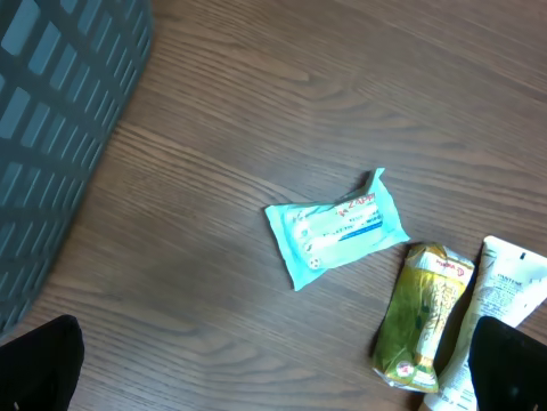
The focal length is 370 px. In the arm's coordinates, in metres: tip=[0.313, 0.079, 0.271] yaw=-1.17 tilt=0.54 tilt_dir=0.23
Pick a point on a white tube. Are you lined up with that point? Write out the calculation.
White tube: at (521, 275)
Going straight down, the gripper lands at: (240, 261)
Error right in the image ≈ 0.272 m
Error up in the image ≈ -0.010 m
Image right, in the arm's axes = (cos(yaw), sin(yaw)) = (cos(-1.17), sin(-1.17)) = (0.390, -0.921)
Image up, in the arm's axes = (-sin(yaw), cos(yaw)) = (0.921, 0.390)
Move = error right × image right + error up × image up = 0.272 × (0.390, -0.921) + (-0.010) × (0.921, 0.390) = (0.097, -0.254) m
New position = tip + move = (0.313, 0.079) + (0.097, -0.254) = (0.410, -0.175) m
Length of the move = √(0.097² + (-0.254)²) = 0.272 m
Lined up (within 0.02 m)? 0.272 ≥ 0.02, so no
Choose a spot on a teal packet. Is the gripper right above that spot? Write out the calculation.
Teal packet: at (328, 234)
Going straight down, the gripper lands at: (240, 261)
Error right in the image ≈ 0.082 m
Error up in the image ≈ 0.028 m
Image right, in the arm's axes = (cos(yaw), sin(yaw)) = (cos(-1.17), sin(-1.17)) = (0.390, -0.921)
Image up, in the arm's axes = (-sin(yaw), cos(yaw)) = (0.921, 0.390)
Move = error right × image right + error up × image up = 0.082 × (0.390, -0.921) + 0.028 × (0.921, 0.390) = (0.058, -0.065) m
New position = tip + move = (0.313, 0.079) + (0.058, -0.065) = (0.371, 0.014) m
Length of the move = √(0.058² + (-0.065)²) = 0.087 m
Lined up (within 0.02 m)? 0.087 ≥ 0.02, so no
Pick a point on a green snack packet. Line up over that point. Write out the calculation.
Green snack packet: at (437, 272)
Going straight down, the gripper lands at: (240, 261)
Error right in the image ≈ 0.180 m
Error up in the image ≈ -0.006 m
Image right, in the arm's axes = (cos(yaw), sin(yaw)) = (cos(-1.17), sin(-1.17)) = (0.390, -0.921)
Image up, in the arm's axes = (-sin(yaw), cos(yaw)) = (0.921, 0.390)
Move = error right × image right + error up × image up = 0.180 × (0.390, -0.921) + (-0.006) × (0.921, 0.390) = (0.065, -0.168) m
New position = tip + move = (0.313, 0.079) + (0.065, -0.168) = (0.378, -0.089) m
Length of the move = √(0.065² + (-0.168)²) = 0.180 m
Lined up before moving (within 0.02 m)? 0.180 ≥ 0.02, so no
